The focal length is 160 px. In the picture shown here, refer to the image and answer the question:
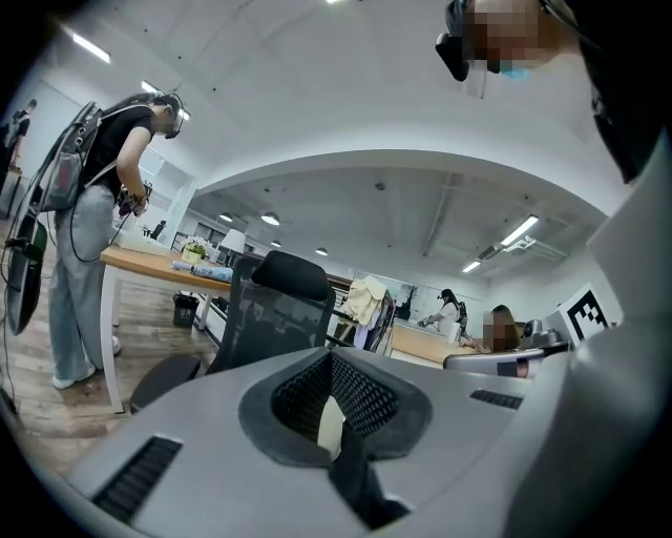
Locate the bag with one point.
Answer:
[329, 425]

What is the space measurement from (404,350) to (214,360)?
2.592 ft

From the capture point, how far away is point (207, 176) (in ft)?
9.373

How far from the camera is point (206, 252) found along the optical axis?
2.949 feet

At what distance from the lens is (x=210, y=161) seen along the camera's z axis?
9.159ft

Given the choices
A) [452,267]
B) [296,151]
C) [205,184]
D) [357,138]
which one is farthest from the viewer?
[452,267]

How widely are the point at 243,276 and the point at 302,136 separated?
2.023m

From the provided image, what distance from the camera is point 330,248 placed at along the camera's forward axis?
5.894 meters

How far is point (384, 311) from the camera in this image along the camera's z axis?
100.2cm

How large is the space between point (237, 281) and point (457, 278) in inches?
247.94

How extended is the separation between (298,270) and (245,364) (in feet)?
1.442

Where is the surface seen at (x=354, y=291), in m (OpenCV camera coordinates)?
(0.121, 0.132, 0.925)

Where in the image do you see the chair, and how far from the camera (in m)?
(275, 314), 0.628 m

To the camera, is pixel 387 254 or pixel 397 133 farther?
pixel 387 254

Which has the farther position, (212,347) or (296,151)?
(296,151)

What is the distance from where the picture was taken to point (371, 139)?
3.982 ft

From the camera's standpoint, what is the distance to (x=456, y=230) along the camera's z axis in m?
3.543

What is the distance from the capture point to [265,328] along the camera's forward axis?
0.581m

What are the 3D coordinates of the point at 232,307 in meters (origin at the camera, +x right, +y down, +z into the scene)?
(-0.389, 0.147, 0.541)
